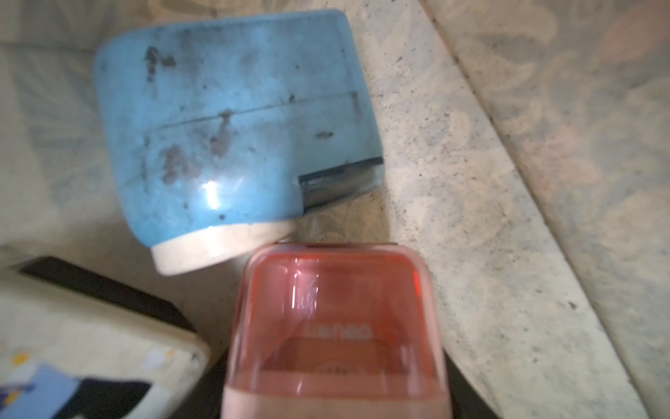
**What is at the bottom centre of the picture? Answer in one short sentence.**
It is a translucent red plastic item with a pale pink lower edge, possibly a sharpener.

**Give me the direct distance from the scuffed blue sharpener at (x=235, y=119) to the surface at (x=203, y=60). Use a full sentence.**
The actual distance between the scuffed blue sharpener at (x=235, y=119) and the surface at (x=203, y=60) is close to 2 cm.

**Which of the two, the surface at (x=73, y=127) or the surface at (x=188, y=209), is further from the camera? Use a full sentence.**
Measured from the camera, the farther of the surface at (x=73, y=127) and the surface at (x=188, y=209) is the surface at (x=73, y=127).

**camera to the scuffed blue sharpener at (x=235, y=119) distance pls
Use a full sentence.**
Looking through the camera, the scuffed blue sharpener at (x=235, y=119) is about 7 cm away.

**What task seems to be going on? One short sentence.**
A small item seems to be being handled or picked up among other small items on a patterned surface.

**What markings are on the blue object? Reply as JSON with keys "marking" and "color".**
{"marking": "smudges and scuffs", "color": "dark"}

